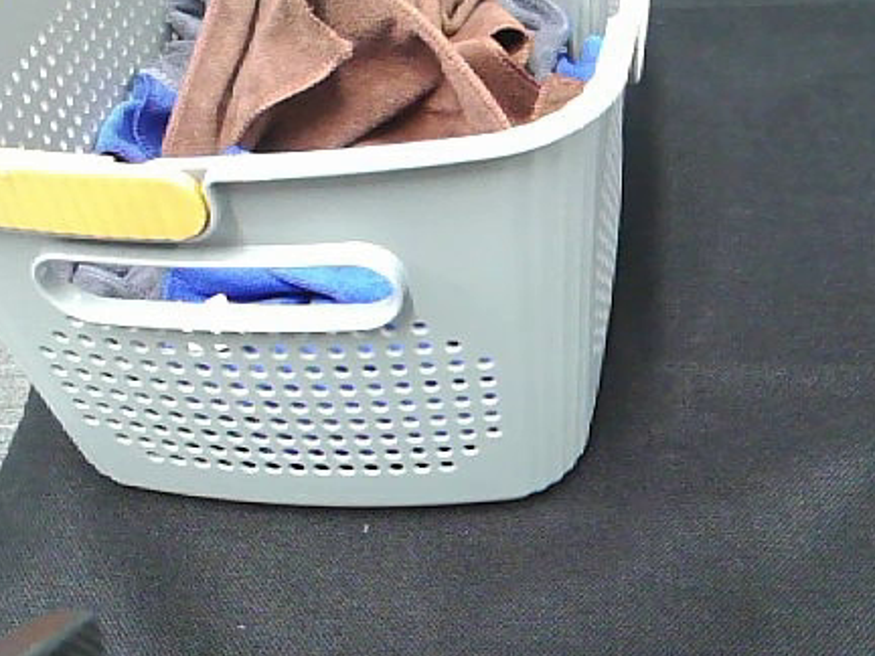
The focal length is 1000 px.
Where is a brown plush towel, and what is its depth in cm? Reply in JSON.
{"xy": [351, 57], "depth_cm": 45.2}
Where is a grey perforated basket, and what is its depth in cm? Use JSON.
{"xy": [321, 393], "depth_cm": 36.4}
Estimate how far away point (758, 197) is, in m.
0.547
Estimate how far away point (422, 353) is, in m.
0.345
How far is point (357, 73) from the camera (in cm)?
45.6
